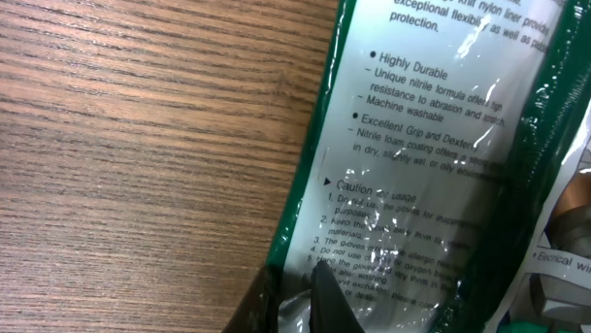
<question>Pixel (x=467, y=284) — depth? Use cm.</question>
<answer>It's about 10.0cm away.</answer>
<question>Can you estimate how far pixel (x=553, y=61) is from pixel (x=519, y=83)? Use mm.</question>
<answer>11mm</answer>
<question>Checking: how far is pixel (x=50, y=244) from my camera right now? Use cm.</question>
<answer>Maybe 9.0cm.</answer>
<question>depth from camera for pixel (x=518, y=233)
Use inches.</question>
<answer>Estimated at 3.7in.</answer>
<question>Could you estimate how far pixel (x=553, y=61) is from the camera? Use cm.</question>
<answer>It's about 8.8cm away.</answer>
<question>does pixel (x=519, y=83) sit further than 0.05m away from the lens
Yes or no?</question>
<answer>yes</answer>
